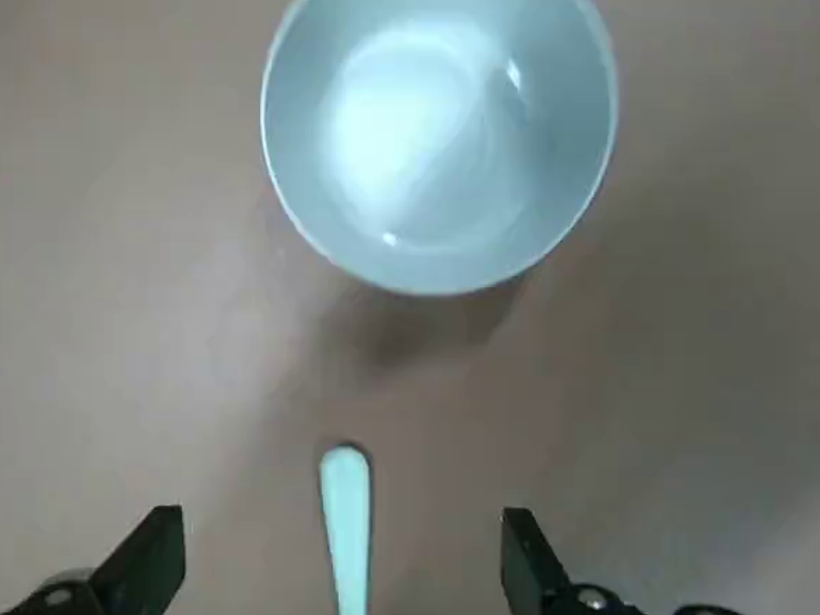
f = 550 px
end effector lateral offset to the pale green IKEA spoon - 0.9 cm to the left
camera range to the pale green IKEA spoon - 25.4 cm
